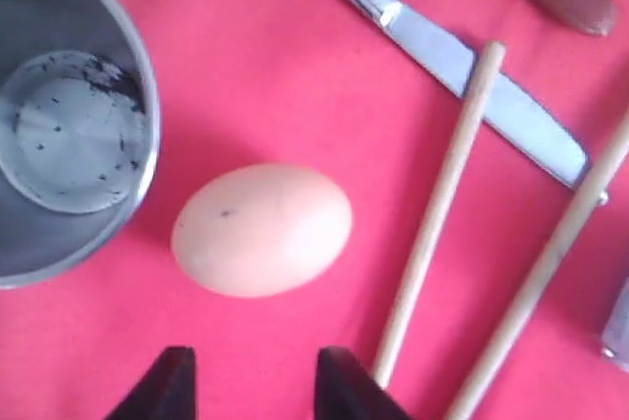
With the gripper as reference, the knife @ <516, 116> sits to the right.
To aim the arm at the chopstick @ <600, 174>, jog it 123 millimetres right and 14 millimetres up.
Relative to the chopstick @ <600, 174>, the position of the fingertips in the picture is lower.
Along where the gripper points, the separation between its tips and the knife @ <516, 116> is 110 millimetres.
